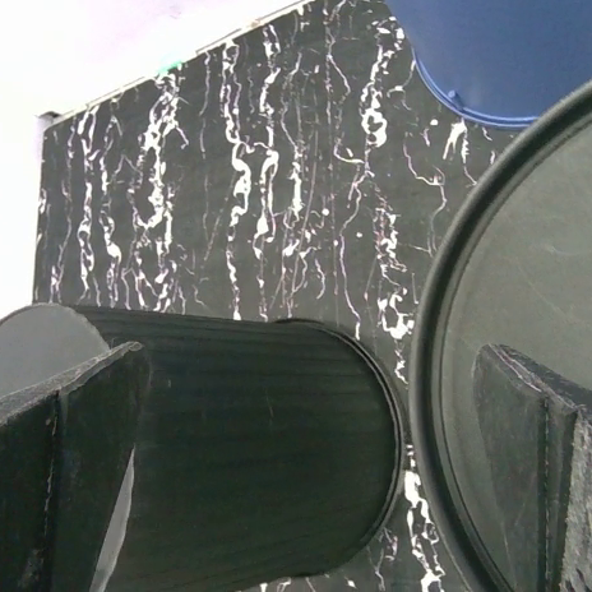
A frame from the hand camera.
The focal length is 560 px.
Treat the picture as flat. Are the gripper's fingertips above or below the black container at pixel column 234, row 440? above
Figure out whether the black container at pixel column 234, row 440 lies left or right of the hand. left
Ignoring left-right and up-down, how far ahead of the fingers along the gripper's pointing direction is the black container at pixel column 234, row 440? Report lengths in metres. 0.065
